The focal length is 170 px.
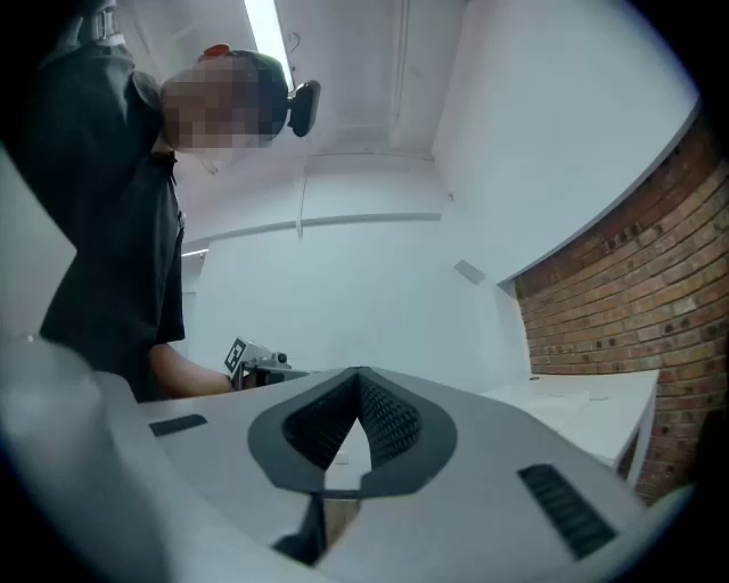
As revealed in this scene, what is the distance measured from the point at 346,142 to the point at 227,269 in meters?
1.895

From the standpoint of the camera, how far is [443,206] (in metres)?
1.404

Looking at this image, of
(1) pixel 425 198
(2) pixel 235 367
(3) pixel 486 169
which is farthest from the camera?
(1) pixel 425 198

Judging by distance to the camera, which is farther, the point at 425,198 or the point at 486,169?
the point at 425,198

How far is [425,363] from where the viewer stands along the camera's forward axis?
39.61 inches

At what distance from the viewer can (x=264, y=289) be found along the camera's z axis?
119.1 centimetres

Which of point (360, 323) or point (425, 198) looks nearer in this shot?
point (360, 323)

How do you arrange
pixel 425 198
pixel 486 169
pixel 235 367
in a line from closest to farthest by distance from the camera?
pixel 235 367 → pixel 486 169 → pixel 425 198

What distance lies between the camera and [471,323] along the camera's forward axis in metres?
1.081

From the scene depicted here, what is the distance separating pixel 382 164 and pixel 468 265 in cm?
136.5

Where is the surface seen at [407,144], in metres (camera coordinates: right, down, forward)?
(0.506, -1.581, 1.573)

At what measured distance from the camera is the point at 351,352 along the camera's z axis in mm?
1045

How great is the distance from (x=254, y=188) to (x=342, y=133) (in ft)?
3.835

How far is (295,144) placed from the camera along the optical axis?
5.400 ft

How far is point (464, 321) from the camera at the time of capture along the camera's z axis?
109.2cm

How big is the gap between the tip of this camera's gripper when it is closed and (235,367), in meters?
0.225

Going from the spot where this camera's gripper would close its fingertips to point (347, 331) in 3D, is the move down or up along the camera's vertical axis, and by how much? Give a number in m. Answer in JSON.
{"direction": "down", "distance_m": 0.250}

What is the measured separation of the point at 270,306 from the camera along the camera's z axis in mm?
1146

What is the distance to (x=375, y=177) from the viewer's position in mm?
1545

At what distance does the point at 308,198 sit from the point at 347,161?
0.678 m

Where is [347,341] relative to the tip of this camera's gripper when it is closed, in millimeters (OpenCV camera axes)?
(-83, 305, 965)

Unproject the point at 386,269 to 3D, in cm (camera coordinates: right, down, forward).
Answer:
(18.2, -11.8, 125.2)

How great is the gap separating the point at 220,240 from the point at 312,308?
1.214 m

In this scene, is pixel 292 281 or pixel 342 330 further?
pixel 292 281

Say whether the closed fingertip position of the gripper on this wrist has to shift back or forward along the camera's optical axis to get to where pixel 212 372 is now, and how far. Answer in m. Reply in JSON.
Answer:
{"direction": "forward", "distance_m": 0.112}

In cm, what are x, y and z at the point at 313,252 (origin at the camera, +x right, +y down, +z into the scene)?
(-37.6, -25.9, 130.2)

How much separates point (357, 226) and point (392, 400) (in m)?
1.429
